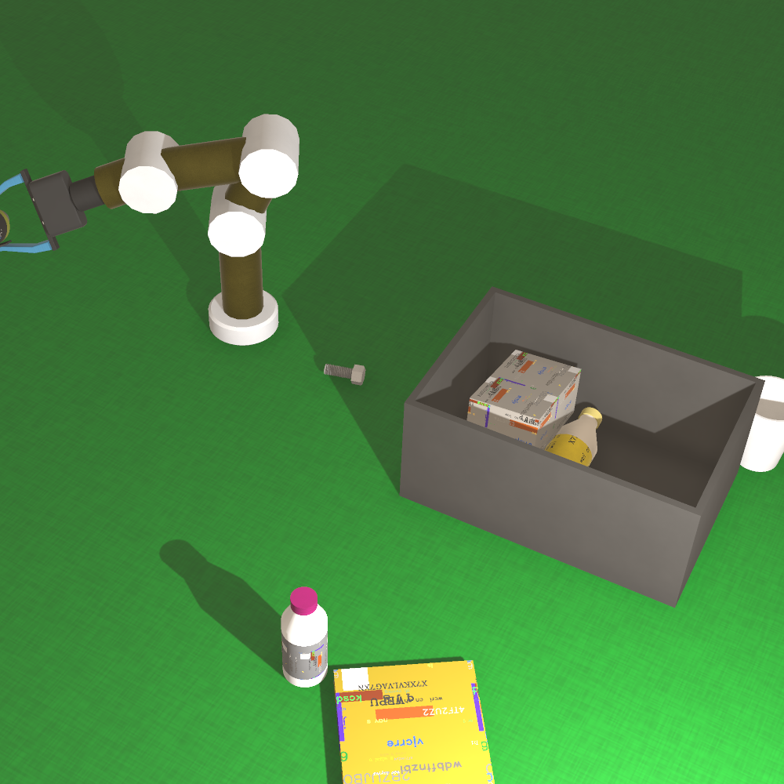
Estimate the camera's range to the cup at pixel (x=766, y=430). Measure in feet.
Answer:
About 5.8 ft.
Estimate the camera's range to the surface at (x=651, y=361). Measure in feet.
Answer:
About 5.9 ft.
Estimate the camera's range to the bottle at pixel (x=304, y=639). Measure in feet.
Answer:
About 5.0 ft.
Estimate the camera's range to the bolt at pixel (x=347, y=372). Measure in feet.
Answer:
About 6.4 ft.
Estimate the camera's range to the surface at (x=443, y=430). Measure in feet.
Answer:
About 5.5 ft.
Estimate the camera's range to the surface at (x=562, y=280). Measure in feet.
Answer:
About 7.0 ft.
